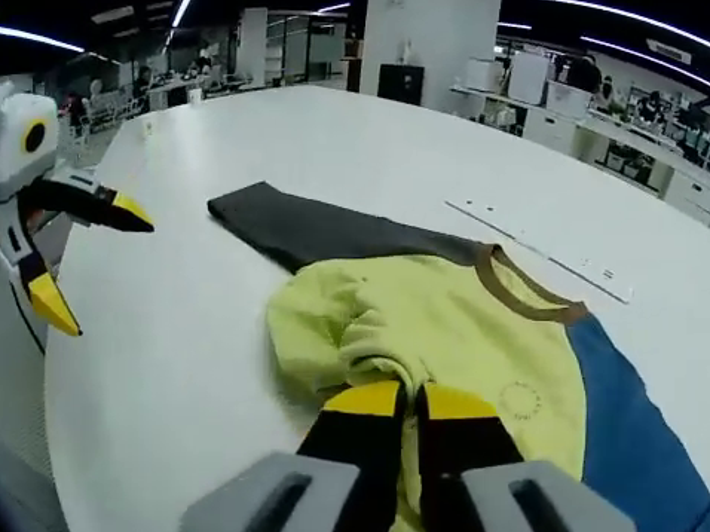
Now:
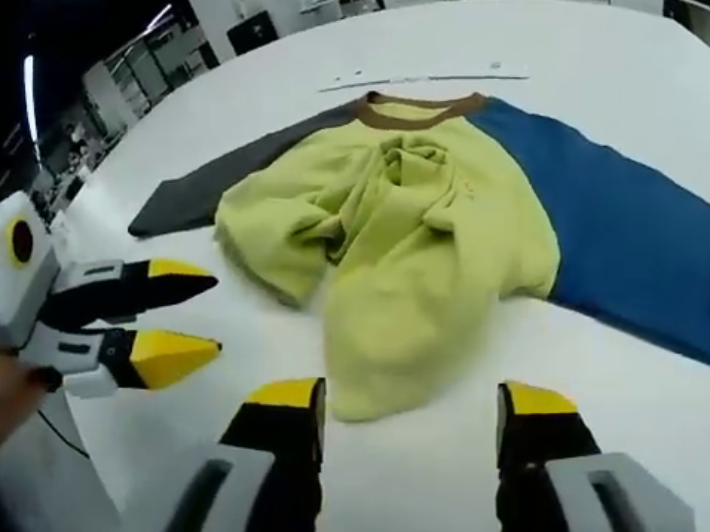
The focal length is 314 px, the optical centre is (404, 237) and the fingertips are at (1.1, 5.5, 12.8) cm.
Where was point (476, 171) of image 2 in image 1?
[549, 388]
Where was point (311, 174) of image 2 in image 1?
[404, 302]
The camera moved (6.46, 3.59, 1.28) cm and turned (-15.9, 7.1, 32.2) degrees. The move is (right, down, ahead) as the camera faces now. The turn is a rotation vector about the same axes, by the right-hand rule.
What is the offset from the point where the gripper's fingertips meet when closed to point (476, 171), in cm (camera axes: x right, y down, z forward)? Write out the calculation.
Same point in image 1: (549, 388)
Lens distortion: too large to triangulate
Depth ≈ 21.6 cm
Right of the camera ≈ 5.1 cm
Down from the camera ≈ -4.7 cm
Offset = (right, down, depth) - fingertips = (5.1, -4.7, 21.6) - (1.1, 5.5, 12.8) = (4.0, -10.2, 8.8) cm
If I closed now, would that point be between the fingertips? no
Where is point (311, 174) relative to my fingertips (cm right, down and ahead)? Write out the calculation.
Same point in image 1: (404, 302)
Lens distortion: too large to triangulate
Depth ≈ 24.9 cm
Right of the camera ≈ -7.7 cm
Down from the camera ≈ -5.3 cm
Offset = (right, down, depth) - fingertips = (-7.7, -5.3, 24.9) - (1.1, 5.5, 12.8) = (-8.8, -10.8, 12.1) cm
If I closed now, would that point be between the fingertips? no
